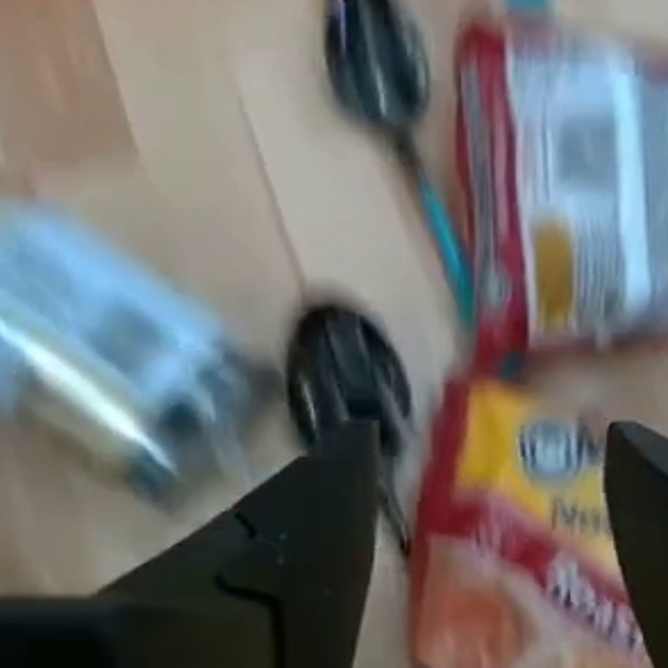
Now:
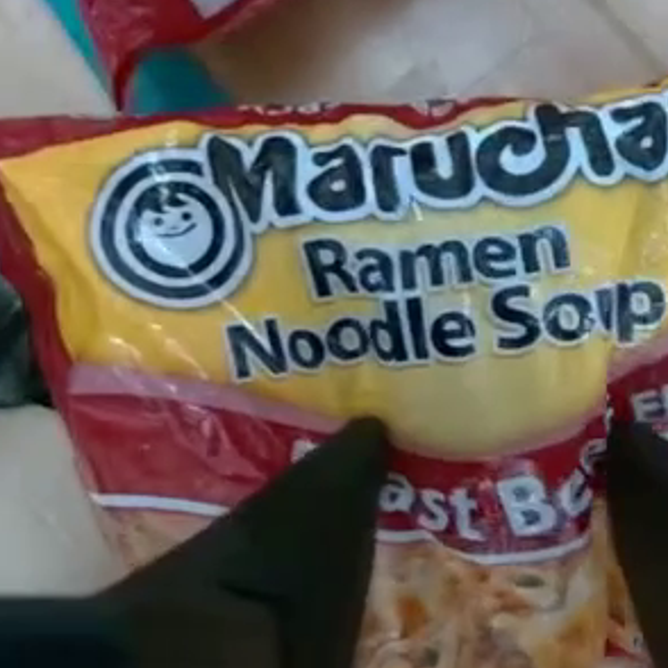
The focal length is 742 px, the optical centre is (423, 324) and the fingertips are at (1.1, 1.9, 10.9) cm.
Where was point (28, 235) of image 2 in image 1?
[470, 419]
